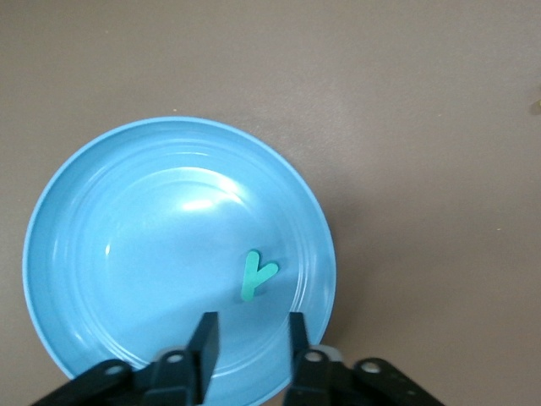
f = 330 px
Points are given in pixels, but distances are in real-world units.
The distance of the spot at (425,179) from the spot at (325,27) is about 5 inches.
The distance from the spot at (413,283) to the spot at (316,91) is 6 inches.
The estimated distance from the spot at (174,337) to the spot at (384,125) is 8 inches.
The spot at (316,91) is at a depth of 9 inches.
The photo places the spot at (325,27) at a depth of 9 inches.
